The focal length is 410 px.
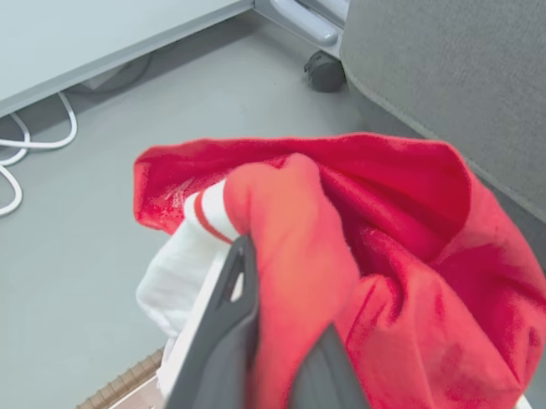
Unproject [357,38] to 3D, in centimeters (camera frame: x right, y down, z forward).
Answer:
(9.0, -17.4, 43.2)

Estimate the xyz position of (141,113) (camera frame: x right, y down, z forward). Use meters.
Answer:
(-0.185, -0.130, 0.587)

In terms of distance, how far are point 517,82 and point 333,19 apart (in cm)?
39.9

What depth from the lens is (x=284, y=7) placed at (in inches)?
25.00

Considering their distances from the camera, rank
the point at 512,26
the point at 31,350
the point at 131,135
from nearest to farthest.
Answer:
the point at 512,26, the point at 31,350, the point at 131,135

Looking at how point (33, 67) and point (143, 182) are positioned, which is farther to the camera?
point (33, 67)

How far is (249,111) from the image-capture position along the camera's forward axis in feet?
1.959

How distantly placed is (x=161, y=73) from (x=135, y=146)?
157 mm

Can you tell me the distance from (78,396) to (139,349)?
6.6 centimetres

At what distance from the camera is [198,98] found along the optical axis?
2.001 ft

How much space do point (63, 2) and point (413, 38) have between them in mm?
379

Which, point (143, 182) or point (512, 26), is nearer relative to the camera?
point (143, 182)

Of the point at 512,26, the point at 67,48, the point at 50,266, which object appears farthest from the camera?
the point at 67,48

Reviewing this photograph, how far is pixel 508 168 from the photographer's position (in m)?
0.355

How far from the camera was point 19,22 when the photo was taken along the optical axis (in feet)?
1.446

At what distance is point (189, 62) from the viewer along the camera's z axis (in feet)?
2.159

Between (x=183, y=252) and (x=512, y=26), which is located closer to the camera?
(x=183, y=252)

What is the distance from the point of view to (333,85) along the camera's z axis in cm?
62.9

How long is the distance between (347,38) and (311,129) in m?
0.153

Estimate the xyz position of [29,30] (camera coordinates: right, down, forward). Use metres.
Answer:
(-0.269, -0.193, 0.453)

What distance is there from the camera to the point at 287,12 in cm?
63.1

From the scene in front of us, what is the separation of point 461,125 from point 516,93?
5.9cm

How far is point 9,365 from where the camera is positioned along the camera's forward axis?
38.0 cm
